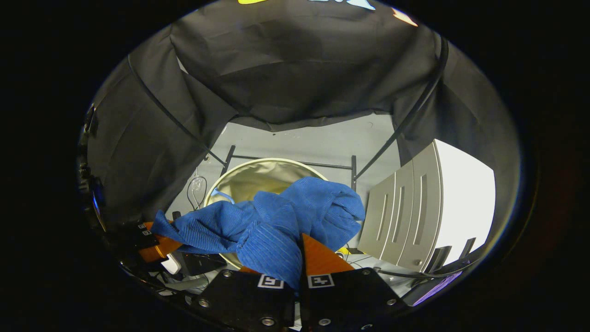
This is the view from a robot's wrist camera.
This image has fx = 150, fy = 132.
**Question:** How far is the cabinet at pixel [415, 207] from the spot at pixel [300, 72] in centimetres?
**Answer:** Around 80.4 centimetres.

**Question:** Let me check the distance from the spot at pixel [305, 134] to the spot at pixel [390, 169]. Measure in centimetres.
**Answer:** They're about 60.5 centimetres apart.

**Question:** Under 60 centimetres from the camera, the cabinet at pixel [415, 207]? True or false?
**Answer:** True

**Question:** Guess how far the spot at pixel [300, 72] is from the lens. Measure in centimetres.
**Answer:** Its depth is about 60.5 centimetres.

